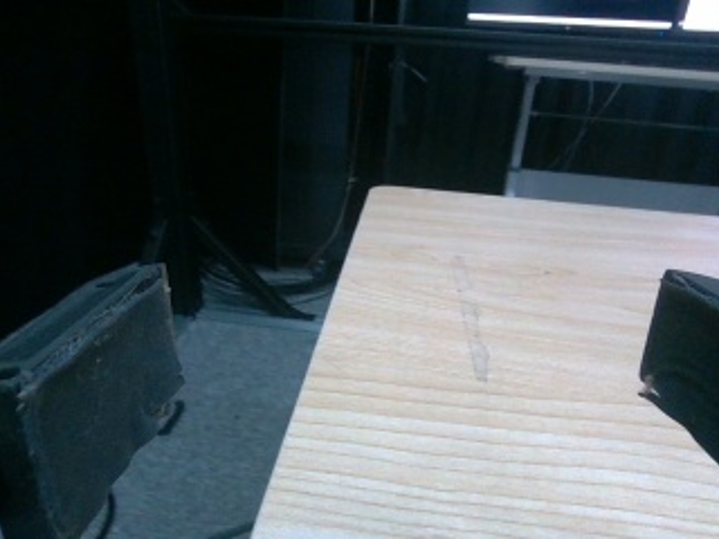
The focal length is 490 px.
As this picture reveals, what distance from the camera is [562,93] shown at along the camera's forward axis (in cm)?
125.2

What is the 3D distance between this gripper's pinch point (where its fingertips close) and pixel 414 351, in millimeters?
148

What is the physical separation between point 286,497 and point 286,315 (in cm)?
115.6

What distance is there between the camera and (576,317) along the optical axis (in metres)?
0.296

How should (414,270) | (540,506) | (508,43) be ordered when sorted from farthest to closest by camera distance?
(508,43) → (414,270) → (540,506)

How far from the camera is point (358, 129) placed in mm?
1240

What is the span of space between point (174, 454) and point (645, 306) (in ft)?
2.854

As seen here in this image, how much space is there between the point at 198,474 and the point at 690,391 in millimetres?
939

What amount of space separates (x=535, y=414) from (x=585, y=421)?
0.85 inches

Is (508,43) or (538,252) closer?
(538,252)

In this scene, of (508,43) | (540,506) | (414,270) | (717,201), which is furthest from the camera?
(717,201)

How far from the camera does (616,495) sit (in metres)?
0.180

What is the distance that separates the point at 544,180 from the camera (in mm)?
1283

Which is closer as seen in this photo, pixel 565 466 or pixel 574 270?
pixel 565 466

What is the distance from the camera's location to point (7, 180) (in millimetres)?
934

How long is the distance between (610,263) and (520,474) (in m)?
0.246

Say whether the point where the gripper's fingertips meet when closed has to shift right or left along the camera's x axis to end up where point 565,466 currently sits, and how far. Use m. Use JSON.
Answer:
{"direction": "right", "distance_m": 0.071}

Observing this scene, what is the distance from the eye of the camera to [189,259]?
119.0cm

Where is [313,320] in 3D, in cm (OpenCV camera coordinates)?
(-12.7, 14.0, 135.6)

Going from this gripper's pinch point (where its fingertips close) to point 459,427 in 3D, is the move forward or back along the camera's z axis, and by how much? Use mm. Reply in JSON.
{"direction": "forward", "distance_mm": 94}

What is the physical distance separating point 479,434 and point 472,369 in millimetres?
45

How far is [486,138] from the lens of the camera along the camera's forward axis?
1.329 meters

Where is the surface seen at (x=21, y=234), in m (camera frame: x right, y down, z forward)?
(-0.684, -0.071, 0.986)

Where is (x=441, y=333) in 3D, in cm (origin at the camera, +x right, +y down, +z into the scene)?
(4.6, 3.6, 27.2)

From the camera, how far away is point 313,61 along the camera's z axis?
1.158m

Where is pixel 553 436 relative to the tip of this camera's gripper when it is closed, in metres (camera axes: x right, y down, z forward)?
(0.071, 0.063, 0.091)

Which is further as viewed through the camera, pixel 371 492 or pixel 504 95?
pixel 504 95
